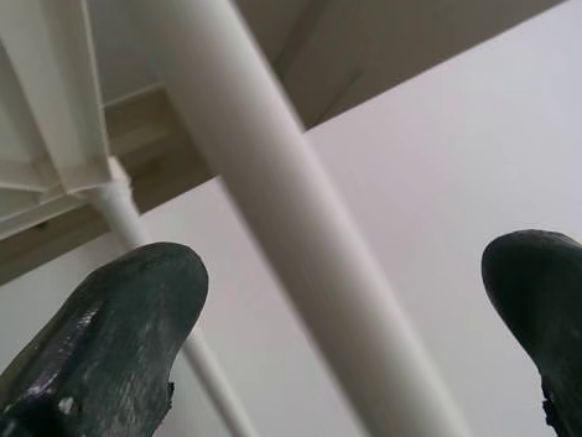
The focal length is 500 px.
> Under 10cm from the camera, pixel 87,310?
yes
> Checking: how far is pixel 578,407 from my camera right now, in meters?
0.071m
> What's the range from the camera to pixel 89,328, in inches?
2.6in
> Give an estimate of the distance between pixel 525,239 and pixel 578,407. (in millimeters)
31mm
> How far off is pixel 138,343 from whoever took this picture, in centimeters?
7.3cm
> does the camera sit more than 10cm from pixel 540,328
no
